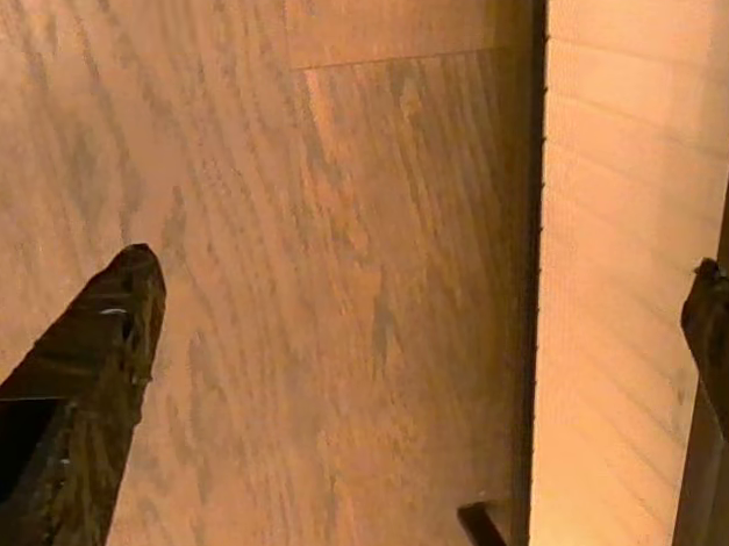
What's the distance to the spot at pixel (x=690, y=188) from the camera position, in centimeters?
The depth is 24.3 cm.
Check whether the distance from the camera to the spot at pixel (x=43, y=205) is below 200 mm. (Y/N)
N
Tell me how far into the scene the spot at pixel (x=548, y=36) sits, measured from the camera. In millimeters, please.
327 mm, roughly.
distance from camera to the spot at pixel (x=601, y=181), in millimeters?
Roughly 298 mm from the viewpoint.
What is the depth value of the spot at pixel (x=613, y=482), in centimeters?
Approximately 32.5 cm.
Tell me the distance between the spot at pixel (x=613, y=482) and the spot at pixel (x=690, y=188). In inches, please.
Close to 5.7 in.
